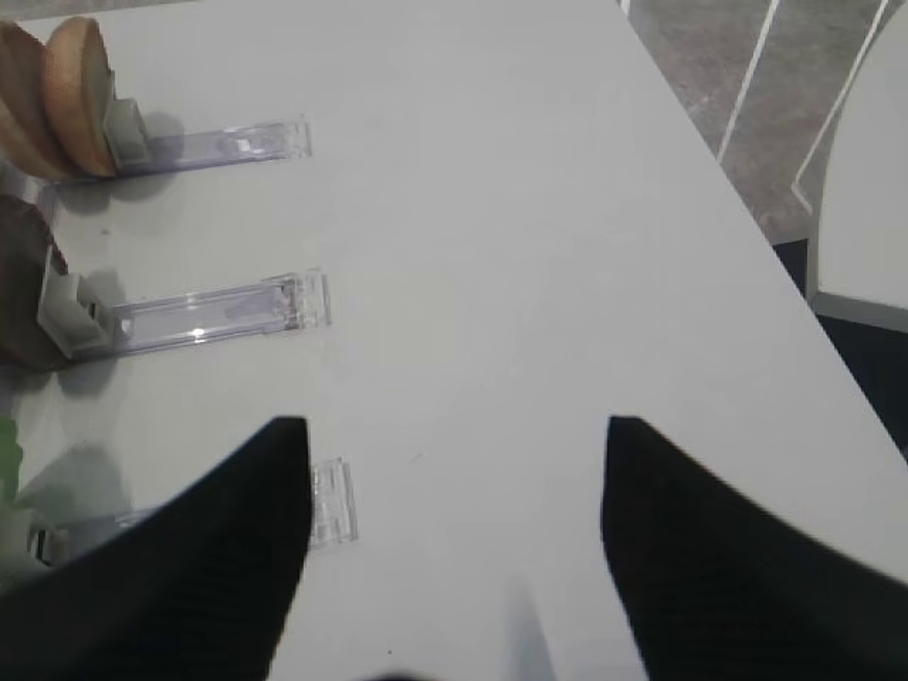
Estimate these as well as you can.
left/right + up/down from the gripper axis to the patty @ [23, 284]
left 0.210 m, down 0.041 m
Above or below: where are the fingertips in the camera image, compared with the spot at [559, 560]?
above
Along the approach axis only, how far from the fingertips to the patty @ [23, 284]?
0.219 m
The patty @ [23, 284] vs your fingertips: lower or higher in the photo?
higher
